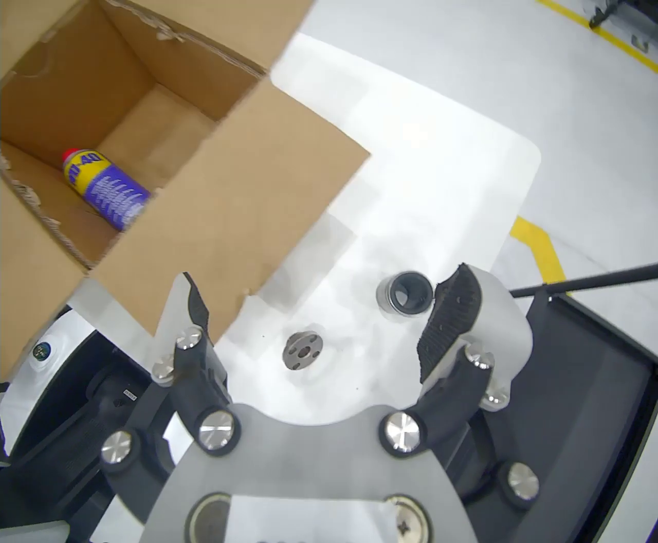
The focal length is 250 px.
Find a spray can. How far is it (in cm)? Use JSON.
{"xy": [105, 187], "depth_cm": 30.9}
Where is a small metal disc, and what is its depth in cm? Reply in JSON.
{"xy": [304, 350], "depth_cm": 29.6}
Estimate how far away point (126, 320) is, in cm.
35.2
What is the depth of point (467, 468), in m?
0.473
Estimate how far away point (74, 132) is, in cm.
35.2
